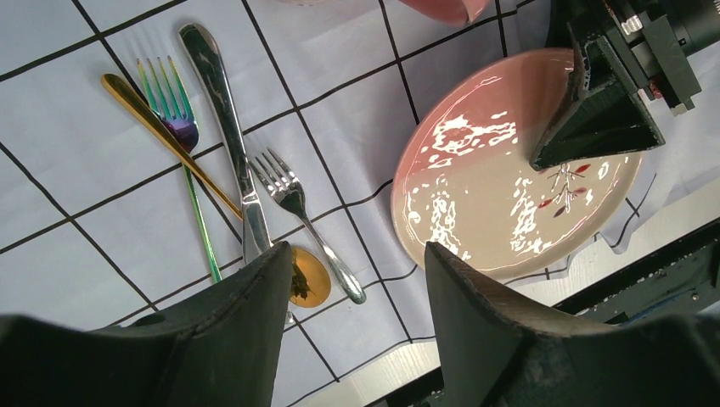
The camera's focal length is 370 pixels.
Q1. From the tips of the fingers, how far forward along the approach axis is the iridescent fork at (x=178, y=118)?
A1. 10.8 centimeters

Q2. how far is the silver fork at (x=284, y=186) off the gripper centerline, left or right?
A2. Left: 5.5 centimeters

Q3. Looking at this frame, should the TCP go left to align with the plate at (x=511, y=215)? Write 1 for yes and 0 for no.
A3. 0

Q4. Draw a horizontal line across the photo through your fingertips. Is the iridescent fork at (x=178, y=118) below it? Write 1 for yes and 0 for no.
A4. 0

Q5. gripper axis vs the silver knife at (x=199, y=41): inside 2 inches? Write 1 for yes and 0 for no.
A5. 0

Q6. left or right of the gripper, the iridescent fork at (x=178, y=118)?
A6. Left

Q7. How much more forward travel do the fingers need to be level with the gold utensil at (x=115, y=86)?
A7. 10.8 centimeters

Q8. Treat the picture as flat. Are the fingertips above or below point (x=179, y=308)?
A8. Above

